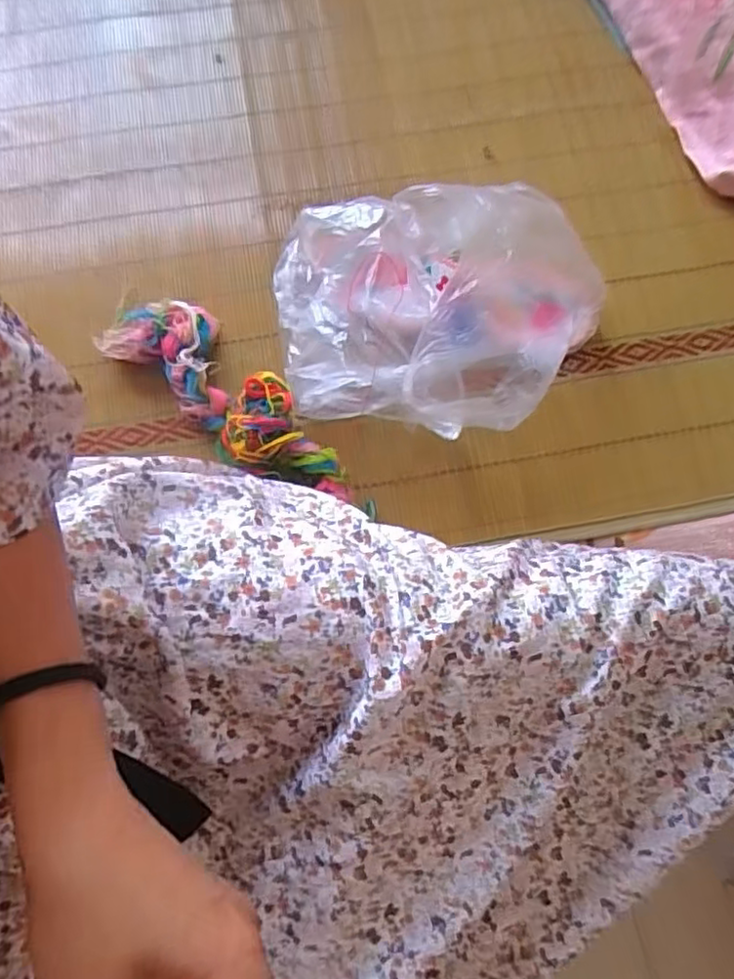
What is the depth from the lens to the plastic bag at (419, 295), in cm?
52.0
